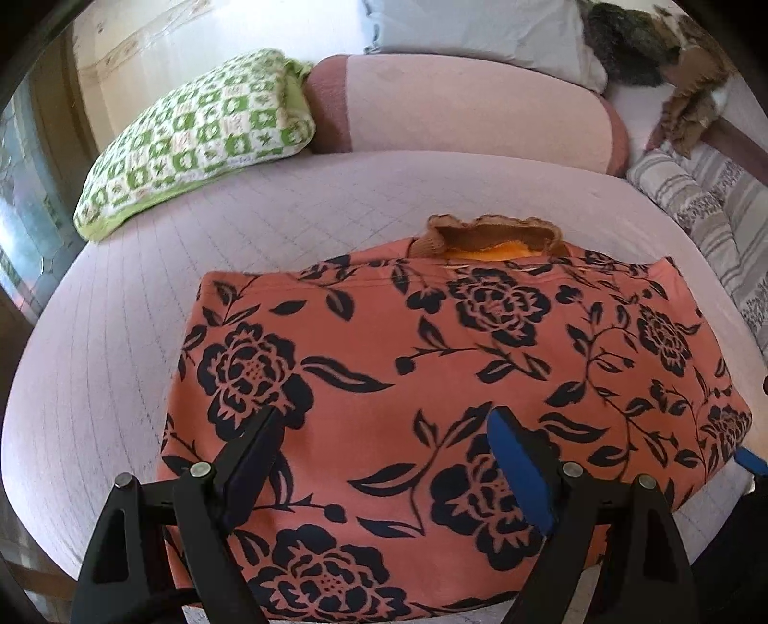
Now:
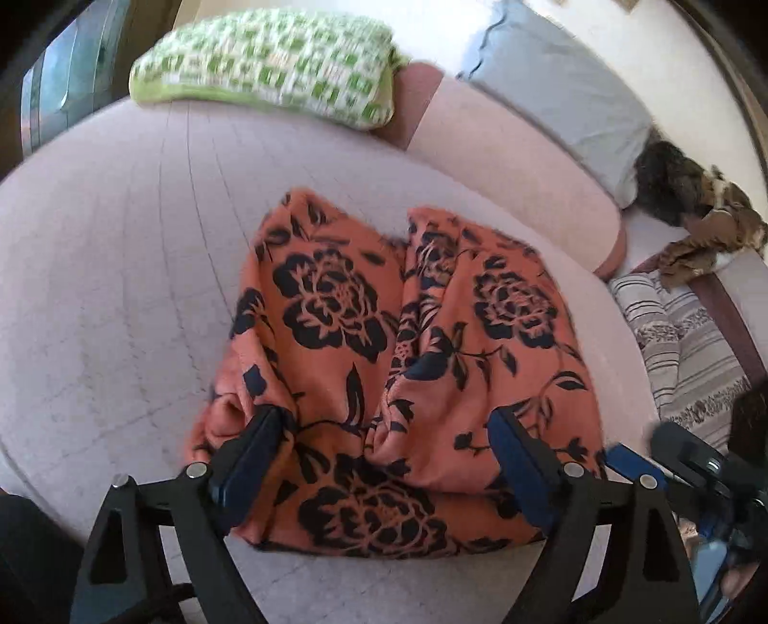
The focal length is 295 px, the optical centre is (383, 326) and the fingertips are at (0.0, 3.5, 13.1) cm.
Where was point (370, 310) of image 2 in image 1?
[287, 369]
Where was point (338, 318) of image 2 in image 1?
[251, 398]
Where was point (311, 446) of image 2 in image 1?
[249, 531]
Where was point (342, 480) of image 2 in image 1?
[284, 555]
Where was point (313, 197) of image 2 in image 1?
[221, 276]
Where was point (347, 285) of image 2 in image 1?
[257, 357]
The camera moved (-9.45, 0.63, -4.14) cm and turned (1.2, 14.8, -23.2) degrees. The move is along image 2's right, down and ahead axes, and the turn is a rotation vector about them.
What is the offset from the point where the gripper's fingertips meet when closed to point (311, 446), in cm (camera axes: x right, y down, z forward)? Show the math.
Match in image 1: (249, 531)
Lens distortion: too large to triangulate
Estimated depth ≈ 12.8 cm
Right of the camera ≈ -3.4 cm
Down from the camera ≈ 5.7 cm
Offset = (right, down, depth) − fingertips = (-3.4, 5.7, 12.8) − (0.0, 3.5, 13.1) = (-3.4, 2.2, -0.3) cm
Would the fingertips close on that exact spot? no
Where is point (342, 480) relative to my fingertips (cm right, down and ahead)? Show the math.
Match in image 1: (284, 555)
Lens distortion: too large to triangulate
Estimated depth ≈ 12.5 cm
Right of the camera ≈ -2.0 cm
Down from the camera ≈ 7.3 cm
Offset = (right, down, depth) − fingertips = (-2.0, 7.3, 12.5) − (0.0, 3.5, 13.1) = (-2.0, 3.8, -0.6) cm
Would the fingertips close on that exact spot? no
